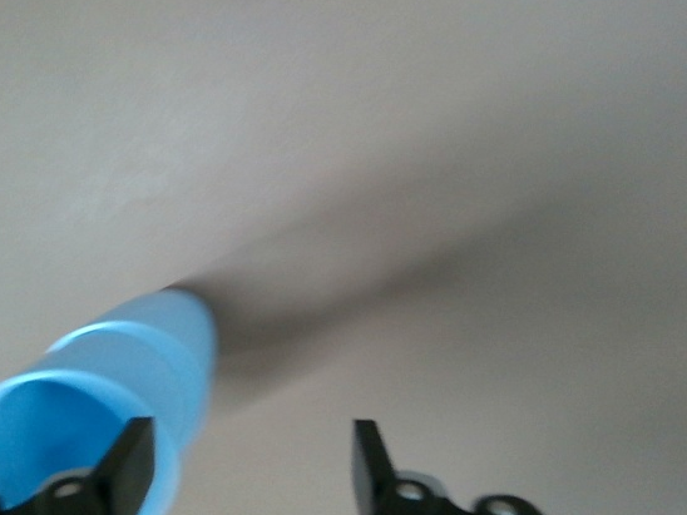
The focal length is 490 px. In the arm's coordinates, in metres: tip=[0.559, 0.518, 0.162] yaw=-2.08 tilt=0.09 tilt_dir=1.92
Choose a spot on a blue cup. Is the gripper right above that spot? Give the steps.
Blue cup: at (142, 361)
Where the gripper would land: (285, 309)
Gap right in the picture ≈ -0.049 m
Gap up in the picture ≈ 0.017 m, ignoring height (the point only appears below the landing spot because of the viewpoint)
Picture right, in the arm's axes = (cos(yaw), sin(yaw)) = (cos(-2.08), sin(-2.08)) = (-0.487, -0.873)
Picture up, in the arm's axes = (-sin(yaw), cos(yaw)) = (0.873, -0.487)
Move = gap right × picture right + gap up × picture up = -0.049 × (-0.487, -0.873) + 0.017 × (0.873, -0.487) = (0.039, 0.034) m
New position = tip + move = (0.559, 0.518) + (0.039, 0.034) = (0.598, 0.552) m
Length of the move = √(0.039² + 0.034²) = 0.052 m
Lined up (within 0.02 m)? 0.052 ≥ 0.02, so no
